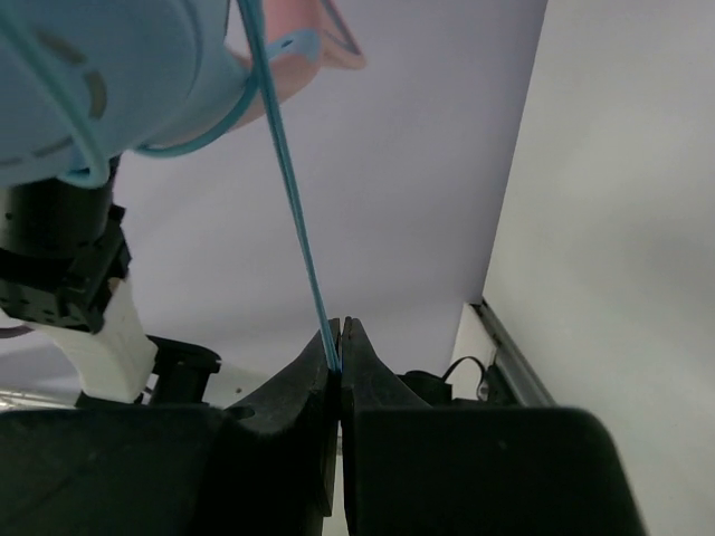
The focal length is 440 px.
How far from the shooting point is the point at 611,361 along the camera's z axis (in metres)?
0.324

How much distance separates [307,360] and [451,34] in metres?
0.649

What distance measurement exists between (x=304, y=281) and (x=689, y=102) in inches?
22.52

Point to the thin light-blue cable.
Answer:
(293, 201)

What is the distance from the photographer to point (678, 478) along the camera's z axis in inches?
9.72

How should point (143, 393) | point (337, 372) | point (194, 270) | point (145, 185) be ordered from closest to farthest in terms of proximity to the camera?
1. point (337, 372)
2. point (143, 393)
3. point (145, 185)
4. point (194, 270)

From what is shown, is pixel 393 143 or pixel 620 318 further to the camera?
pixel 393 143

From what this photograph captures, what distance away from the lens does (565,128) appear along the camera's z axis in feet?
1.486

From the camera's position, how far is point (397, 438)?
1.25 inches

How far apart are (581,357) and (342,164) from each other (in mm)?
458

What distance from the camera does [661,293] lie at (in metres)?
0.280

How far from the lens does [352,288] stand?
0.761 m

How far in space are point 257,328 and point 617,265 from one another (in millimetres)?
596

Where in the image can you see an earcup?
[91, 78]

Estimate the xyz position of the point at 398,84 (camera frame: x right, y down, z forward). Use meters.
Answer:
(0.057, -0.277, 0.651)

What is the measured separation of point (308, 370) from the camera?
0.098 metres

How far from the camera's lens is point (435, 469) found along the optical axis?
0.100 ft

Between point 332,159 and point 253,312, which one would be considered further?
point 253,312

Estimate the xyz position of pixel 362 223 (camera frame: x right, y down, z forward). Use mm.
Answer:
(4, -77, 722)
